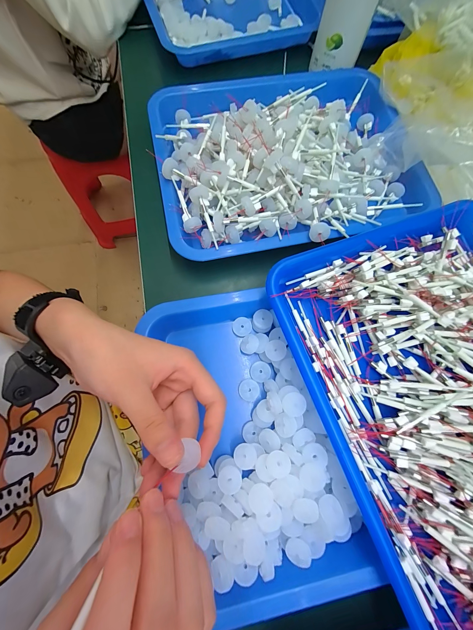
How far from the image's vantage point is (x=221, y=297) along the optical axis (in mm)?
253

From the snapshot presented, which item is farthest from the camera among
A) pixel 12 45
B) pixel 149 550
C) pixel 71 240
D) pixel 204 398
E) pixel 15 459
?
pixel 71 240

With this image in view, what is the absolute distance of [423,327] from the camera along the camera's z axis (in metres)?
0.21

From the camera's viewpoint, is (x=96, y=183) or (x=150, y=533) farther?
(x=96, y=183)

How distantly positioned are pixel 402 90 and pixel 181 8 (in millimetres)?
393

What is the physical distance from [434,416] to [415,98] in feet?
1.27

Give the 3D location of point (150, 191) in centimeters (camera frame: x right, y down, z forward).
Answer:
(-11.6, -16.6, 32.8)

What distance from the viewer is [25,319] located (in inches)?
8.30

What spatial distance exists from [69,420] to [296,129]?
46.4 cm

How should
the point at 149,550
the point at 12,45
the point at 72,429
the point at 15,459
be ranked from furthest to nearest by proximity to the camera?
the point at 12,45
the point at 72,429
the point at 15,459
the point at 149,550

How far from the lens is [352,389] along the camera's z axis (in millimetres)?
216

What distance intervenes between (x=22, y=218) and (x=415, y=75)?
153.4 cm

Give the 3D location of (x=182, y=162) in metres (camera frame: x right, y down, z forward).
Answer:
(-0.070, -0.194, 0.313)

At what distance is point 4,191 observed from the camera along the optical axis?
1185mm

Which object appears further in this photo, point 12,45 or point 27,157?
point 27,157

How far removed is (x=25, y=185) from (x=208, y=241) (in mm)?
1420

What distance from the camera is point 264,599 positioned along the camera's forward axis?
188 mm

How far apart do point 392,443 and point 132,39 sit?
677mm

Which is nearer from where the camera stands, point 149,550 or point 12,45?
point 149,550

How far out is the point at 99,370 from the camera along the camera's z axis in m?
0.16

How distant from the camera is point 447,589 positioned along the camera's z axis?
182 millimetres

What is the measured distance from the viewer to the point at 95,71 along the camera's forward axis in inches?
24.55

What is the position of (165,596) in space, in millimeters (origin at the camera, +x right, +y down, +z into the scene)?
(-30, 117, 102)
